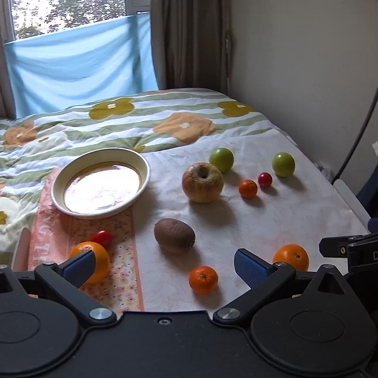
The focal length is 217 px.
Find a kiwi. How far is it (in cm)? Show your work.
Pixel: (174, 235)
Endpoints: (153, 233), (195, 238)
Size in pixels = √((195 − 153)² + (238 − 233)²) = 42 px
True size ≈ 6.1 cm
Distance from the camera = focal length × true size ÷ size in pixels = 217 × 6.1 ÷ 42 = 31.5 cm
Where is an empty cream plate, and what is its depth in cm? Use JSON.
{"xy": [144, 170], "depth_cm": 41.8}
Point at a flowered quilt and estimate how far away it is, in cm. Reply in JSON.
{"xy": [67, 128], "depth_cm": 99.4}
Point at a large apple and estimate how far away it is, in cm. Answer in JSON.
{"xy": [203, 182], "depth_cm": 34.8}
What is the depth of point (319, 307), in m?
0.05
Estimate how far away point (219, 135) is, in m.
0.92
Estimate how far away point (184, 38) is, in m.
1.20
